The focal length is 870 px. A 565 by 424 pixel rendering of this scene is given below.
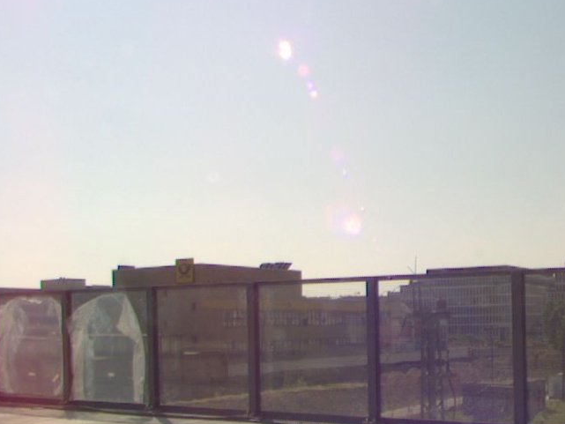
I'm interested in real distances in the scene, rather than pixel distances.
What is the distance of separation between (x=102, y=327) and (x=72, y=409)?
1.31 m

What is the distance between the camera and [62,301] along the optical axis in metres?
14.8

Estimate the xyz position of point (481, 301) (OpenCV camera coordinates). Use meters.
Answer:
(2.33, 1.00, 9.90)

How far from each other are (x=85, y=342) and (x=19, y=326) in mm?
1755

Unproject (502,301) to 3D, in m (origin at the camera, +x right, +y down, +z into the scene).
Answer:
(2.55, 0.99, 9.76)

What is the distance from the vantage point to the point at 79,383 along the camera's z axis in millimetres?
14256

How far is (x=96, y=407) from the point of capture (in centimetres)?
1341

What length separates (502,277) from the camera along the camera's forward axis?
9.76 meters

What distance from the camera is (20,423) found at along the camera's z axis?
12146 millimetres

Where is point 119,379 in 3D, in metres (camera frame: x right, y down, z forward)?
(-2.49, 2.52, 13.77)

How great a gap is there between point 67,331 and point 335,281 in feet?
17.7

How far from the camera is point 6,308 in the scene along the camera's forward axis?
15689mm

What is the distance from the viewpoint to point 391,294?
10454 mm

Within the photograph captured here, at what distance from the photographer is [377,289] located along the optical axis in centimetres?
1077

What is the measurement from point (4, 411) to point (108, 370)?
161 cm

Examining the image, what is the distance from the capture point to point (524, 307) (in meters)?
9.48
